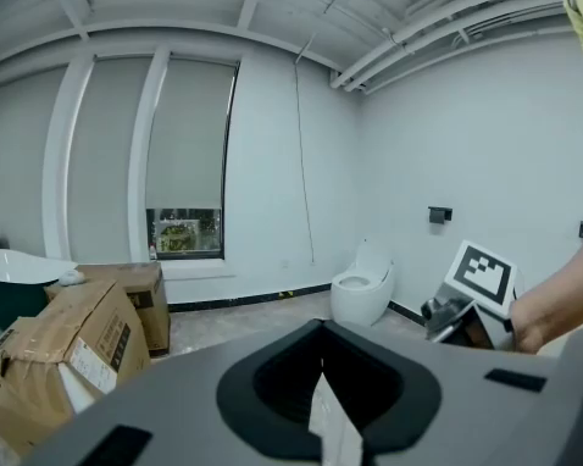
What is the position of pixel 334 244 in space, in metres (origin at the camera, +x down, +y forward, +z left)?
(0.140, 2.152, -0.515)

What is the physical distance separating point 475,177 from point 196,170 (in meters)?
2.371

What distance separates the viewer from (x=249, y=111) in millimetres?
1595

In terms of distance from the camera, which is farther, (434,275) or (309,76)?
(309,76)

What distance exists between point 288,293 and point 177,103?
7.344ft

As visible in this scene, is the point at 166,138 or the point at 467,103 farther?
the point at 166,138

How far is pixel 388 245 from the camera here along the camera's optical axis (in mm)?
1782

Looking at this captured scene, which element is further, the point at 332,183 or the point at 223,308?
the point at 332,183

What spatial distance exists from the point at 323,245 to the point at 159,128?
2073 millimetres

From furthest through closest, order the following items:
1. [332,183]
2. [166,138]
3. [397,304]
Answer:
1. [332,183]
2. [397,304]
3. [166,138]

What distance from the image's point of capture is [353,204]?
85.36 inches

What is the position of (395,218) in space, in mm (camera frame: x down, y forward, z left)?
(-145, 1688, -1055)

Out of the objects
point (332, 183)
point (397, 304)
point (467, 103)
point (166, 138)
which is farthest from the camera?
point (332, 183)

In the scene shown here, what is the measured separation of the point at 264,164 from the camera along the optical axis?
5.670 ft

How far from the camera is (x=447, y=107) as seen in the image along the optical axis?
42.64 inches

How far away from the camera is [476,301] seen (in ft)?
0.329

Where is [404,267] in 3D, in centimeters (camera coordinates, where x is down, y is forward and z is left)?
(35.1, 160.5, -111.0)

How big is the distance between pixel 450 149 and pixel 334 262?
67.18 inches

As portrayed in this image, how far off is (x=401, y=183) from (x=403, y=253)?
704 millimetres

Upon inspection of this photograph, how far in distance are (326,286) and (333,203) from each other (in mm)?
1000

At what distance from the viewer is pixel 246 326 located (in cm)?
146.9

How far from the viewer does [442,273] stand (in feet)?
4.105

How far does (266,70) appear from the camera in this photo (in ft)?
5.148
